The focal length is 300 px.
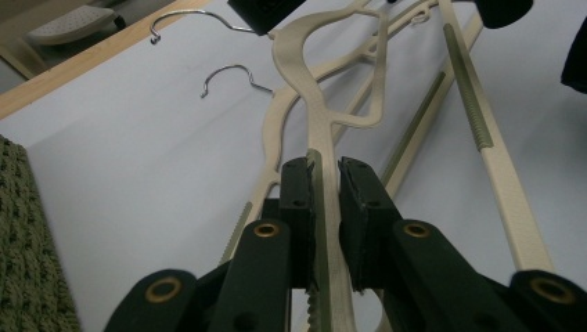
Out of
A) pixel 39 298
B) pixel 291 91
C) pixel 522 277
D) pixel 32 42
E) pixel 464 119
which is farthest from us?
pixel 32 42

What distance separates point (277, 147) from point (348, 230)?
0.517 ft

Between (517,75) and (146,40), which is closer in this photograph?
(517,75)

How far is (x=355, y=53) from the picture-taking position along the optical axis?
281 millimetres

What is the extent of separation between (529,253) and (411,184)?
12.0cm

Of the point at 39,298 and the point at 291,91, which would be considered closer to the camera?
the point at 39,298

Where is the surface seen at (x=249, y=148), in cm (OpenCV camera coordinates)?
(-3.6, -1.4, 24.4)

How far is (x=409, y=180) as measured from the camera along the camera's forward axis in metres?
0.206

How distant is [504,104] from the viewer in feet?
0.748

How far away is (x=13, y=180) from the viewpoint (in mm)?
230

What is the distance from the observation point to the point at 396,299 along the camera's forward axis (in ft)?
0.232

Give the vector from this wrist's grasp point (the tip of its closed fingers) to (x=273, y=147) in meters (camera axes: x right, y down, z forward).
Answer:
(-0.026, -0.022, 0.123)

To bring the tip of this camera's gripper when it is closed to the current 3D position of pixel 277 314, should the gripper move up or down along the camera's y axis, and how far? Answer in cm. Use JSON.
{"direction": "down", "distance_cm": 1.7}

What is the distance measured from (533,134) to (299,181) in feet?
0.684

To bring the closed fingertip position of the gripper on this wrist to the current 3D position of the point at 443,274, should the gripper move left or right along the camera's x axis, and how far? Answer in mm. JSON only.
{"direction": "right", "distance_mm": 19}

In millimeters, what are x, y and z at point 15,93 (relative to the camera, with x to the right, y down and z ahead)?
(-349, -92, 375)

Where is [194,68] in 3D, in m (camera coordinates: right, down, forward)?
(-0.104, -0.103, 0.315)

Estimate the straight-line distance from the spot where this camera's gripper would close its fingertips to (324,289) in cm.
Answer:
4.2

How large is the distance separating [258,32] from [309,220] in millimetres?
120

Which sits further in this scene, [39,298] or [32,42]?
[32,42]

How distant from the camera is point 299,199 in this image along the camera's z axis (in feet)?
0.258

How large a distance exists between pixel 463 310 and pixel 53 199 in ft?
0.987

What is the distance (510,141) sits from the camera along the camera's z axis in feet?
0.689

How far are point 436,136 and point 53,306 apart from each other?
272 mm

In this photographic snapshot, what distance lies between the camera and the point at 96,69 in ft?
1.124

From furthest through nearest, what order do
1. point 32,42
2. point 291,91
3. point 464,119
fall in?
1. point 32,42
2. point 291,91
3. point 464,119

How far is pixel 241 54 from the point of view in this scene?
1.034 ft
